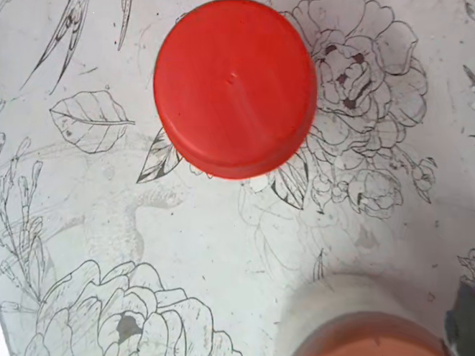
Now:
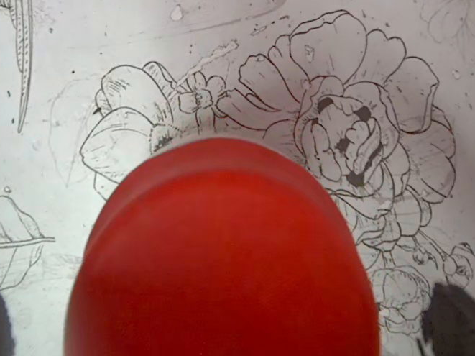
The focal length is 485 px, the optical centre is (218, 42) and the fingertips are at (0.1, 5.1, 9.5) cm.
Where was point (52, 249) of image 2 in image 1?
[133, 129]
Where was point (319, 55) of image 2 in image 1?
[329, 14]
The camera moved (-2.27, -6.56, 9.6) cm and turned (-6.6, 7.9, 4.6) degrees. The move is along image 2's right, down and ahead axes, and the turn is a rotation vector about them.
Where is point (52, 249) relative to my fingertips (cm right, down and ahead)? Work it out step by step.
Same point in image 1: (133, 129)
Lens distortion: small
Without the rotation = (133, 129) rotated by (6.6, -7.9, -4.6) degrees = (69, 84)
Shift in y = 84 - 249 = -165 px
Pixels from centre = 84 - 42 = 42 px
Depth = (focal length * move down - pixels from centre * move ahead) / shift = (485 * (-6.56) - 42 * 9.6) / (-165) = (-3181.6 - 403.2) / (-165) = -3584.8 / (-165) = 21.7 cm
Right of the camera ~ -7.4 cm
Down from the camera ~ 8.6 cm
From the fingertips = (right, down, depth) - fingertips = (-7.4, 8.6, 21.7) - (0.1, 5.1, 9.5) = (-7.5, 3.5, 12.2) cm
Would the fingertips close on that exact spot? no
